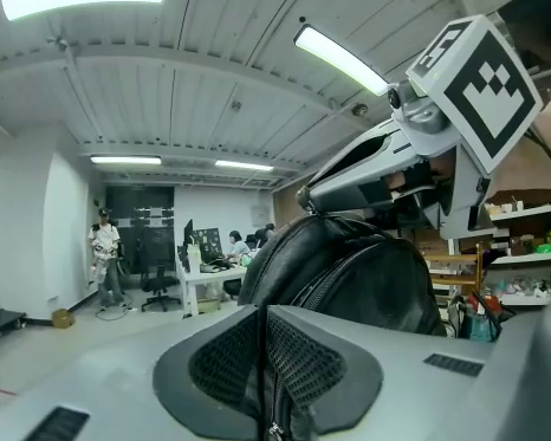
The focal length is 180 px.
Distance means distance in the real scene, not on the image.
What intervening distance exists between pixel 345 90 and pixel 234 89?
146.5 cm

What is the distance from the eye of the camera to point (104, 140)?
7.094 feet

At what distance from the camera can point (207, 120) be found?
2412mm

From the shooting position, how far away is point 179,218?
3.934 metres

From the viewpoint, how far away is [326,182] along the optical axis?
6.26 inches

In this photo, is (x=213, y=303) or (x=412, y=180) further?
(x=213, y=303)

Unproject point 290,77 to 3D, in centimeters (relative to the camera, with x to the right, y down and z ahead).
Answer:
(19.8, -170.2, 179.3)

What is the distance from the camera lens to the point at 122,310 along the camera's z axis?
2097 mm

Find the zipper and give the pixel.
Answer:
(274, 435)

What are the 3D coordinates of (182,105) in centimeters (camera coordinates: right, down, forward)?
(-123.8, -156.5, 199.1)

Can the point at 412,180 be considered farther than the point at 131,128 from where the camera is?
No

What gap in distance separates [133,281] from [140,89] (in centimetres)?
400.7

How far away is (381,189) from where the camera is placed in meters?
0.129

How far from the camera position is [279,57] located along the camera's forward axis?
4.909 ft

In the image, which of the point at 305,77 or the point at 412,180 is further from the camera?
the point at 305,77

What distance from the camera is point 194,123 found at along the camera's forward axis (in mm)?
2433

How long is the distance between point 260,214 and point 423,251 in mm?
3754

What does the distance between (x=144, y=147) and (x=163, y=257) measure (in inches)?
100.96
